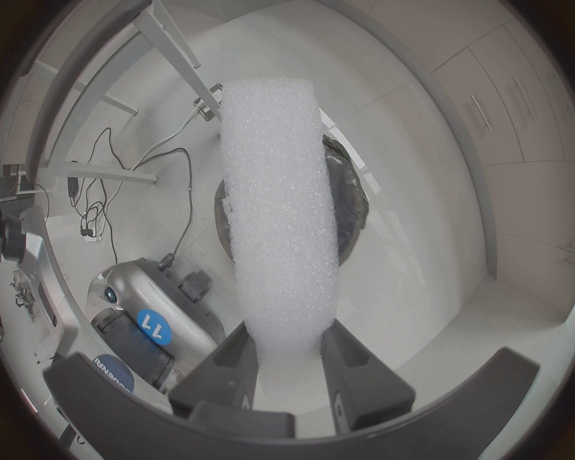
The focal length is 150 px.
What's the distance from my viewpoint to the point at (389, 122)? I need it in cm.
43.2 centimetres
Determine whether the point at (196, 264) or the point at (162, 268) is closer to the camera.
The point at (162, 268)
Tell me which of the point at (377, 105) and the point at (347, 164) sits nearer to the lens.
The point at (347, 164)
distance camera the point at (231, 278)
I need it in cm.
50.2 centimetres
